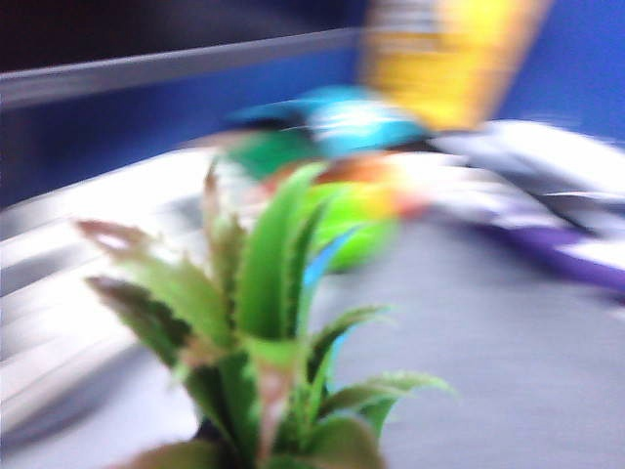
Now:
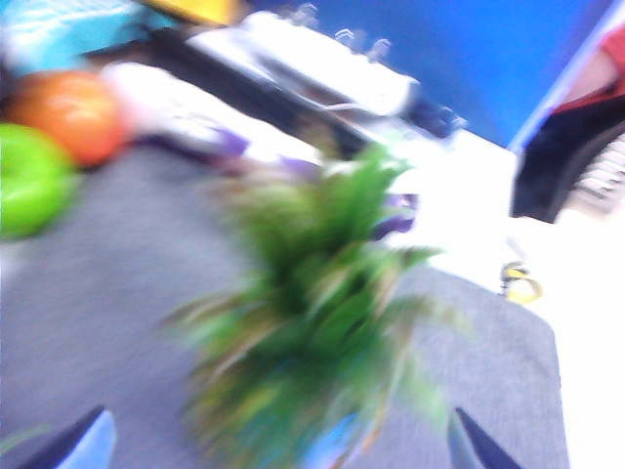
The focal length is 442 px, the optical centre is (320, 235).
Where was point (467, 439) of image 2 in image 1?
on the gripper
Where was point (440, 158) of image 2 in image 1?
out of view
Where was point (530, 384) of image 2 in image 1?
out of view
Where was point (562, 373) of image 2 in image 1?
out of view
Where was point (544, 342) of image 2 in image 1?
out of view
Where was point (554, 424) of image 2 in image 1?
out of view
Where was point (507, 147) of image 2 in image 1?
out of view
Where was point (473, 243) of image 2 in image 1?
out of view
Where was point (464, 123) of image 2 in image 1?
out of view
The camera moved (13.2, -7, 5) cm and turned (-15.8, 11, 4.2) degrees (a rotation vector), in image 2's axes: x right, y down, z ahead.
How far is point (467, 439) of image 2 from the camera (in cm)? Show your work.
Same point in image 1: it moves with the camera, so can't triangulate
Depth by eye ~ 8.4 cm
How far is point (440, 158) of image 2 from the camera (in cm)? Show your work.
Same point in image 1: out of view, so can't triangulate
Depth by eye ~ 55.3 cm
